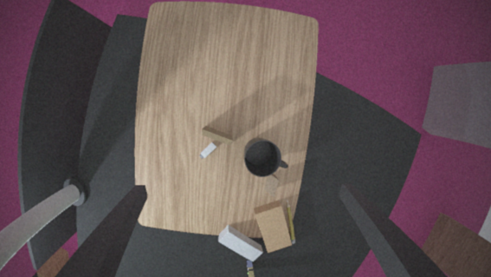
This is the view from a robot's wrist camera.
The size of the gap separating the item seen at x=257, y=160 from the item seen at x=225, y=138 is 3.3 cm.
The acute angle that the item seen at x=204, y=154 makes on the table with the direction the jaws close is 43°.
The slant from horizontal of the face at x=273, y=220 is 0°.
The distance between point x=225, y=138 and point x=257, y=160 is 12.0 cm.
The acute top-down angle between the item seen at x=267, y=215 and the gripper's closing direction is 71°.
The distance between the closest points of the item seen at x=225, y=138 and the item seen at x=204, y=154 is 0.6 cm.
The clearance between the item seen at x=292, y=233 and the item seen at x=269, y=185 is 5.4 cm.
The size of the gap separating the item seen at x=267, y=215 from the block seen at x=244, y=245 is 1.3 cm.
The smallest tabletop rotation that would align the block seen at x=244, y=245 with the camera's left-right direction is 39°.
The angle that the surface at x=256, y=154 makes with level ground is 0°.
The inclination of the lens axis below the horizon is 81°.
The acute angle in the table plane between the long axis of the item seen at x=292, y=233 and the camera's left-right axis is 77°.
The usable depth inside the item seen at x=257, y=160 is 7.2 cm.
